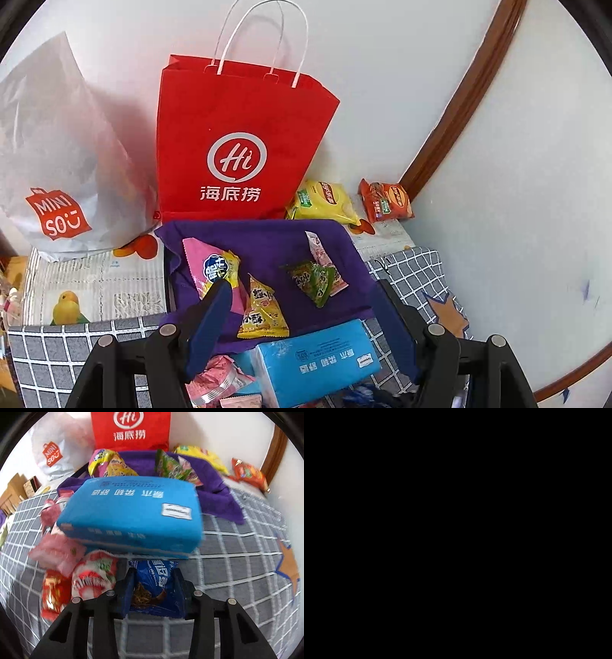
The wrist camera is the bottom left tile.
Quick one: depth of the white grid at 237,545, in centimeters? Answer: 14.9 cm
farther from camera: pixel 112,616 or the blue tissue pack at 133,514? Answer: the blue tissue pack at 133,514
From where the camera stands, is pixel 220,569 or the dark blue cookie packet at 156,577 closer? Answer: the dark blue cookie packet at 156,577
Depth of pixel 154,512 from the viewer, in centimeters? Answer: 9.9 cm
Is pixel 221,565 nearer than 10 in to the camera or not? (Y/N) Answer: Y
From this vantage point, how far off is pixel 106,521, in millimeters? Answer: 96 mm
